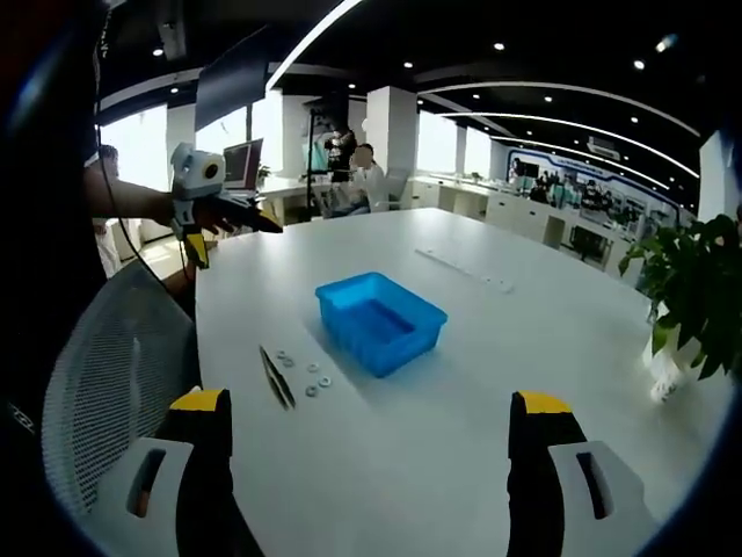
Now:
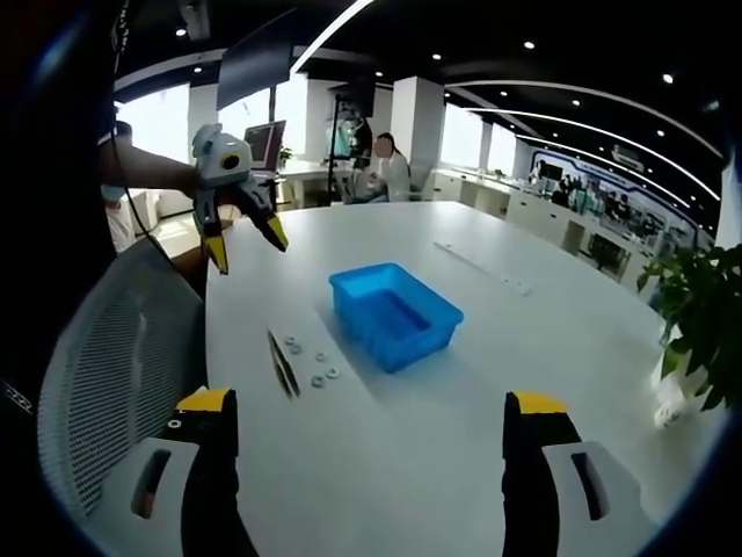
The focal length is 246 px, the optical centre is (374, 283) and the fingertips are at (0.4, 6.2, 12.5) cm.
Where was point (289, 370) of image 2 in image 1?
[283, 382]
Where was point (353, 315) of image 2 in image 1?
[340, 325]
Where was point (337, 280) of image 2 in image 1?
[323, 292]
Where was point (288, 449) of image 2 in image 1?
[286, 458]
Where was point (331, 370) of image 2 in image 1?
[323, 379]
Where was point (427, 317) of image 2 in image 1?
[412, 321]
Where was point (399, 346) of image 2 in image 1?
[387, 351]
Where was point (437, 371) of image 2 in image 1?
[427, 373]
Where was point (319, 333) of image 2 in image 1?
[309, 345]
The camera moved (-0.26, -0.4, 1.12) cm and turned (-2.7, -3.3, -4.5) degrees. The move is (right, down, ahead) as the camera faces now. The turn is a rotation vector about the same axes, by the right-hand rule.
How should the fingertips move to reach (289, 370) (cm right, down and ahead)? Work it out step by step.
In image 1: (283, 382)
Lens distortion: too large to triangulate
Depth ≈ 26.7 cm
Right of the camera ≈ -10.1 cm
Down from the camera ≈ 10.3 cm
Offset = (right, down, depth) - fingertips = (-10.1, 10.3, 26.7) - (0.4, 6.2, 12.5) = (-10.5, 4.1, 14.2) cm
If I closed now, would that point be between the fingertips? no
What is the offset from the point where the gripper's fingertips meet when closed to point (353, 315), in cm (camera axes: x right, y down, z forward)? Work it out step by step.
In image 1: (340, 325)
Lens distortion: small
With the camera's turn undone = (340, 325) rotated by (2.7, 3.3, 4.5) degrees = (352, 311)
Disparity in y = 311 - 315 = -4 px, too small to triangulate
Depth ≈ 32.1 cm
Right of the camera = (x - centre x) * depth / focal length = (353 - 374) * 32.1 / 246 = -2.7 cm
Down from the camera = (y - centre y) * depth / focal length = (315 - 283) * 32.1 / 246 = 4.2 cm
Offset = (right, down, depth) - fingertips = (-2.7, 4.2, 32.1) - (0.4, 6.2, 12.5) = (-3.1, -2.0, 19.6) cm
If I closed now, would that point be between the fingertips? no
